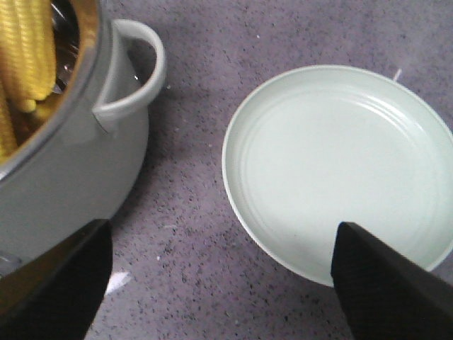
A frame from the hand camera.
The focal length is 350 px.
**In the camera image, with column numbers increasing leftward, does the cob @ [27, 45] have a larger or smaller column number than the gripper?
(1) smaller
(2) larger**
2

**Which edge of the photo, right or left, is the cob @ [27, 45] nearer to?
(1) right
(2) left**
2

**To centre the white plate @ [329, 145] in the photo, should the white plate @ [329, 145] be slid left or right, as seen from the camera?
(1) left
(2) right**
1

